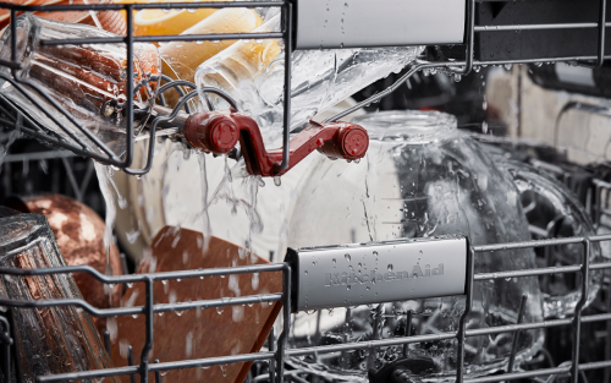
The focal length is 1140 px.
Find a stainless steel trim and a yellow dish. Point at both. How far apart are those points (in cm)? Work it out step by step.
Stainless steel trim: pixel (378, 272), depth ≈ 71.6 cm
Yellow dish: pixel (205, 49), depth ≈ 78.3 cm
Offset in the image plane ≈ 18.6 cm
Depth offset = 78.3 - 71.6 = 6.7 cm
Distance = √(offset in the image plane² + depth offset²) = √(18.6² + 6.7²) = 19.8 cm
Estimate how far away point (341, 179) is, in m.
0.92
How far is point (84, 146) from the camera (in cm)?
68.5
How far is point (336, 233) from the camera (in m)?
0.90
